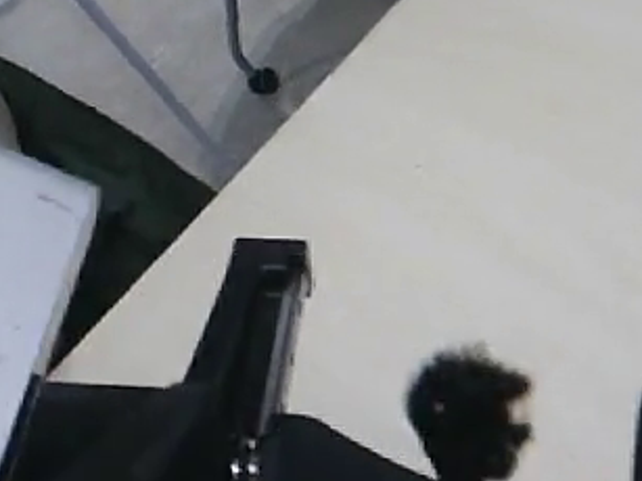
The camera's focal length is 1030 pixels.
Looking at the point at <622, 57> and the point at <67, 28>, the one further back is the point at <67, 28>.
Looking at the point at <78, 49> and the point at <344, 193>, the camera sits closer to the point at <344, 193>.
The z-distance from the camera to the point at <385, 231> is 55.9 centimeters.
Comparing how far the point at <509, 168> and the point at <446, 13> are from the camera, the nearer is the point at <509, 168>.
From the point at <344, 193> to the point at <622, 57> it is 17.3 centimeters.
